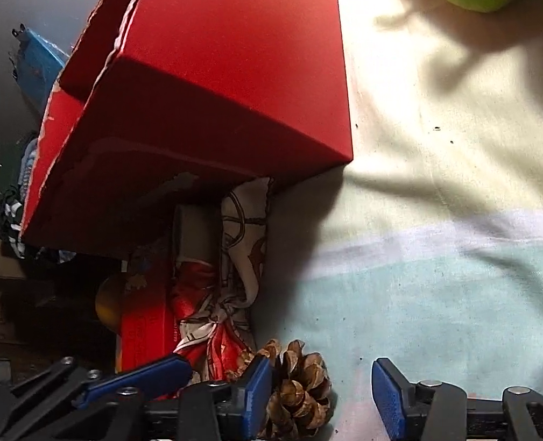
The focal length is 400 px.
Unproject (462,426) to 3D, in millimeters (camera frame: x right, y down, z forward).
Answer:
(37, 40, 65)

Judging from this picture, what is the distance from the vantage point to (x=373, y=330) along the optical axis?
17.8 cm

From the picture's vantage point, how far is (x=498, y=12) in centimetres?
16.2

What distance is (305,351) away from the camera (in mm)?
203

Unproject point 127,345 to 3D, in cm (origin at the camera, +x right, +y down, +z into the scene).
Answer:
(-10.6, 8.6, 26.6)

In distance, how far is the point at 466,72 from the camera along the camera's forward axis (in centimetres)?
17.1

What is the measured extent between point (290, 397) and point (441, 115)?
0.148 m

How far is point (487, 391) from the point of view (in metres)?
0.130

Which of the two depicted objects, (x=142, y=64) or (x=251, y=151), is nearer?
(x=142, y=64)

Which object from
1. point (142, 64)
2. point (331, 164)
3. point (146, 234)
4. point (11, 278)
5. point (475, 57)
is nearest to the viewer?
point (142, 64)

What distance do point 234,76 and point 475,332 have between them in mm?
146

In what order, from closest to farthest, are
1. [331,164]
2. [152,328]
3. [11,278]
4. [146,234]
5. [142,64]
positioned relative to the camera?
[142,64] < [331,164] < [152,328] < [146,234] < [11,278]

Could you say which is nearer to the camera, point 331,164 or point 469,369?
point 469,369

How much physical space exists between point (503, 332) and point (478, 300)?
0.017 meters

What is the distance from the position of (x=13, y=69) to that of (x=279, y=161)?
1003mm

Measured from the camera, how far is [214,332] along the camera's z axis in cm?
20.8

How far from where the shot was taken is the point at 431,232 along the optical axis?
6.59 inches

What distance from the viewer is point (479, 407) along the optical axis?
77 millimetres

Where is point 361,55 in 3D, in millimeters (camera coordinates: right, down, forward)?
(52, -103, 228)

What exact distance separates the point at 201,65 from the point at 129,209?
5.36 inches

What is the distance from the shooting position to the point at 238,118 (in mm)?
173

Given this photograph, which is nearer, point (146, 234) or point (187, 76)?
point (187, 76)

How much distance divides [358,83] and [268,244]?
112 mm
